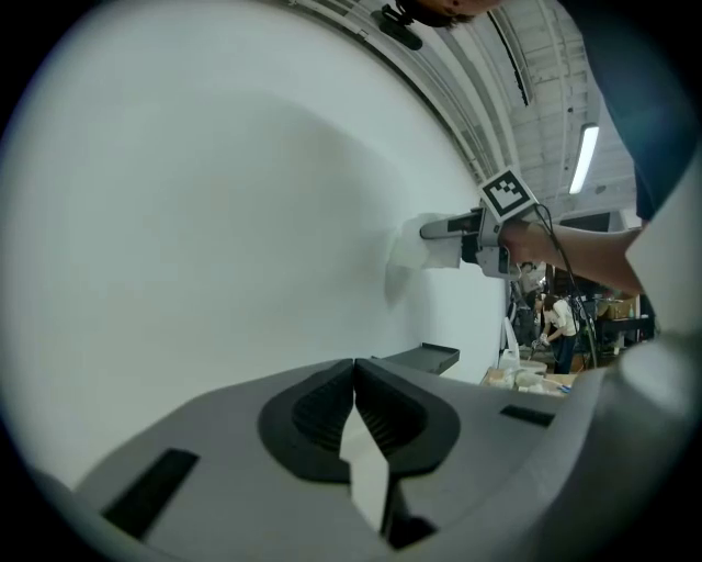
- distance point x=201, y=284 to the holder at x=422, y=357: 339 millimeters
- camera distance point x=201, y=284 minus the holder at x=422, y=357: -143 millimeters
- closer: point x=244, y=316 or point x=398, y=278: point x=244, y=316
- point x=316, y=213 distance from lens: 214 millimeters
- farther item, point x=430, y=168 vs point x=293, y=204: point x=430, y=168
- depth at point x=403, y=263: 311 millimeters
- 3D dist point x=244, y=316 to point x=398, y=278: 259 millimeters
